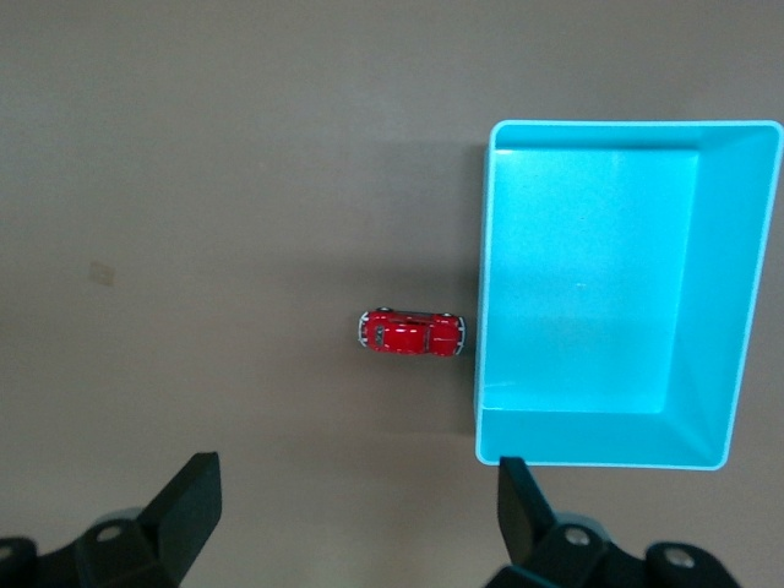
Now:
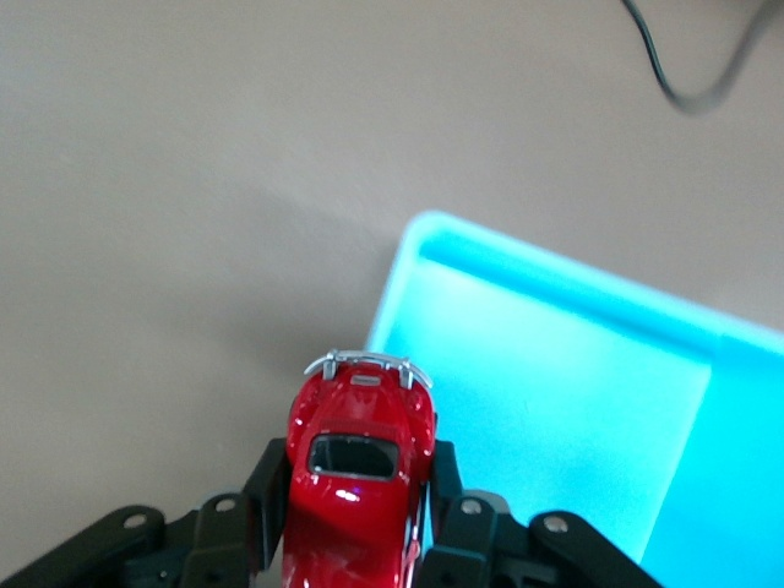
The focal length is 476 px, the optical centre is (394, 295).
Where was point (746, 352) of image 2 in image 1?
[709, 137]
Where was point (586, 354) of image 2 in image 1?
[614, 175]
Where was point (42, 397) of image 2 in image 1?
[300, 304]
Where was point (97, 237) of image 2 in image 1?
[299, 202]
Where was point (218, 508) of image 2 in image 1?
on the gripper
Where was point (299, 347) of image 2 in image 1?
[436, 228]
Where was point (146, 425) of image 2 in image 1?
[363, 302]
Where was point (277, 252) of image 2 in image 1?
[405, 176]
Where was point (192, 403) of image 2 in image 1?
[385, 281]
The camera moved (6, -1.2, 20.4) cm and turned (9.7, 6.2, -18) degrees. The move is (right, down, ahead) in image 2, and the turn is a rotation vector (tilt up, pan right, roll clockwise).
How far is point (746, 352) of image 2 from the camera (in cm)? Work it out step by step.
In image 1: (709, 137)
Lens distortion: small
Without the rotation = (709, 137) rotated by (-9.7, -6.2, 18) degrees = (652, 315)
Disparity in x = 652 - 746 = -94 px
Pixels from centre = 652 - 394 = 258 px
Depth = (focal length · move right - pixels from centre · move ahead) / disparity = (476 · 6 - 258 · 20.4) / (-94) = (2856 - 5263.2) / (-94) = -2407.2 / (-94) = 25.6 cm
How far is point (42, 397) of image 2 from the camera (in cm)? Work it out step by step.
In image 1: (300, 304)
Lens distortion: small
Without the rotation = (300, 304) rotated by (-9.7, -6.2, 18) degrees = (233, 346)
Disparity in x = 233 - 42 = 191 px
Pixels from centre = 233 - 394 = -161 px
Depth = (focal length · move right - pixels from centre · move ahead) / disparity = (476 · 6 - (-161) · 20.4) / 191 = (2856 - (-3284.4)) / 191 = 6140.4 / 191 = 32.1 cm
